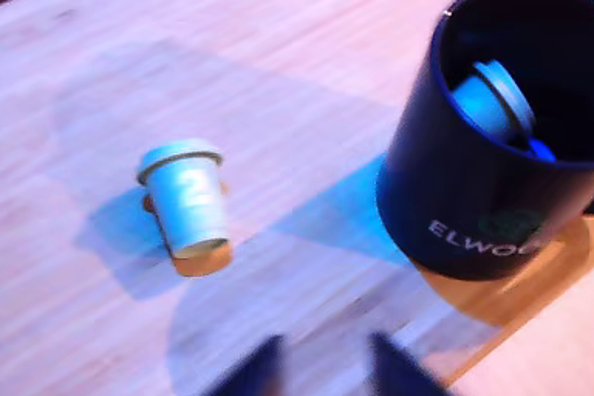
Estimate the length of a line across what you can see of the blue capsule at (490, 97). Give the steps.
Actual size ≈ 3.3 cm
Edges: (468, 75), (527, 135)
Size in pixels = sqrt((527 - 468)^2 + (135 - 75)^2) = 84 px
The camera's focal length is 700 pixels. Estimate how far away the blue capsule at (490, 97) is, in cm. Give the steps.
Distance from the camera = focal length * actual size / size in pixels = 700 * 3.3 / 84 = 27.5 cm
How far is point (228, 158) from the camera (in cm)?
32.1
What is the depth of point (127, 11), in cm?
35.5
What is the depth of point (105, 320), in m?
0.280
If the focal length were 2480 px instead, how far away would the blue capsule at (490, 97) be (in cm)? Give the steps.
Distance from the camera = focal length * actual size / size in pixels = 2480 * 3.3 / 84 = 97.4 cm
